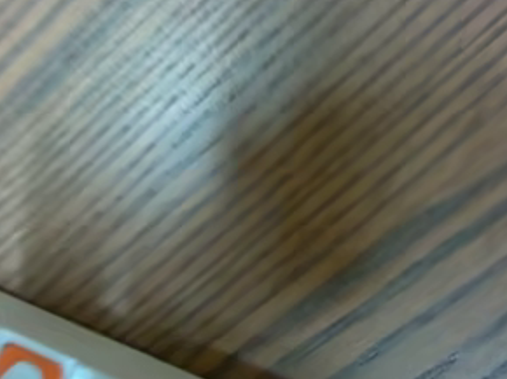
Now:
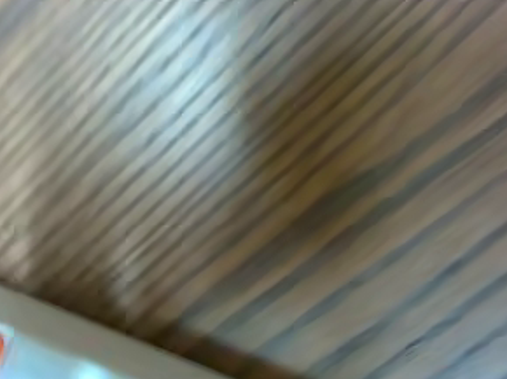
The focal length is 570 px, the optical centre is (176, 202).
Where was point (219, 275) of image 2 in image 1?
[281, 308]
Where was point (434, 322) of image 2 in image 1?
[502, 360]
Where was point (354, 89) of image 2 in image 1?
[425, 124]
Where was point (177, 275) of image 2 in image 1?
[237, 307]
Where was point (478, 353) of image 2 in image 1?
out of view
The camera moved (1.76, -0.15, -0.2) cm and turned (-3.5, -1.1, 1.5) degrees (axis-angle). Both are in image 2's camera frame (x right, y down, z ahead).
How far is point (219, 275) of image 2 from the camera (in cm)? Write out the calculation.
Same point in image 1: (281, 308)
Lens distortion: small
Corrected for the turn = (281, 308) rotated by (3.5, 1.1, -1.5) degrees = (294, 270)
Parallax in x = 294 - 219 = 75 px
Pixels from centre = 294 - 176 = 118 px
Depth = (focal length * move right - pixels from centre * move ahead) / parallax = (570 * 1.76 - 118 * (-0.2)) / 75 = (1003.2 - (-23.6)) / 75 = 1026.8 / 75 = 13.7 cm
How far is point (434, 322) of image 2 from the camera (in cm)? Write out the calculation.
Same point in image 1: (502, 360)
Lens distortion: small
Corrected for the turn = (502, 360) rotated by (3.5, 1.1, -1.5) degrees = (515, 316)
Parallax in x = 515 - 434 = 81 px
Pixels from centre = 515 - 176 = 339 px
Depth = (focal length * move right - pixels from centre * move ahead) / parallax = (570 * 1.76 - 339 * (-0.2)) / 81 = (1003.2 - (-67.8)) / 81 = 1071 / 81 = 13.2 cm
